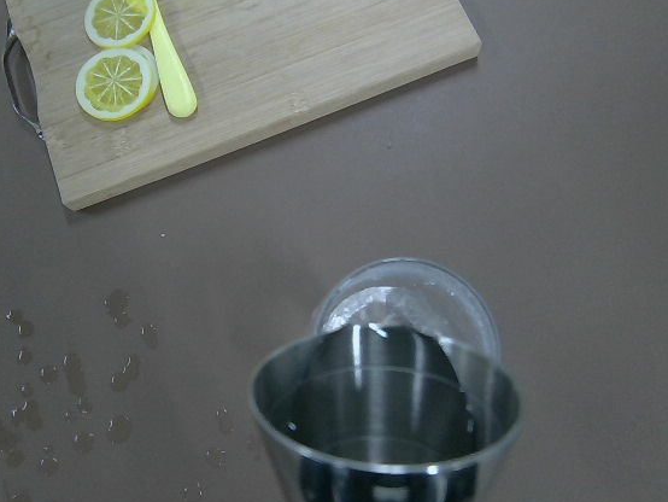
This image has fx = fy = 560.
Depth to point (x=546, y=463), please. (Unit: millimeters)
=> About 359 millimeters
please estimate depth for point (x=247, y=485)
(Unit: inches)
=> About 14.3 inches
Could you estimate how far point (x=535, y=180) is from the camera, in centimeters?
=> About 40.6 centimeters
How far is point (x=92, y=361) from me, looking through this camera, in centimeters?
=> About 38.7 centimeters
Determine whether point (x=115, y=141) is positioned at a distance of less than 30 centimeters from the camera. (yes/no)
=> No
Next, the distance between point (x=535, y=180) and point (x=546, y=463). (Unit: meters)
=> About 0.192 meters
